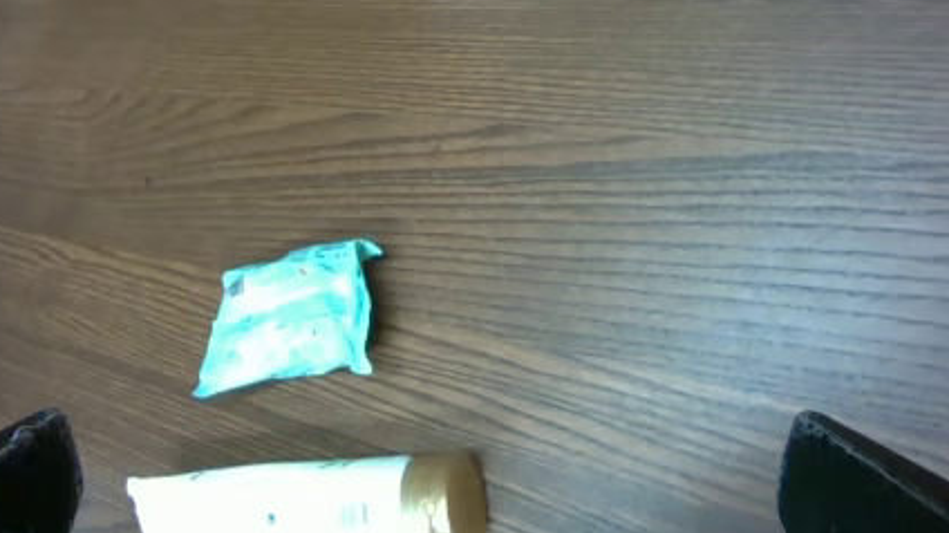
From the wrist camera view, how far is the teal packet at 294,312 from the fingertips? (Unit: centimeters)
33.3 cm

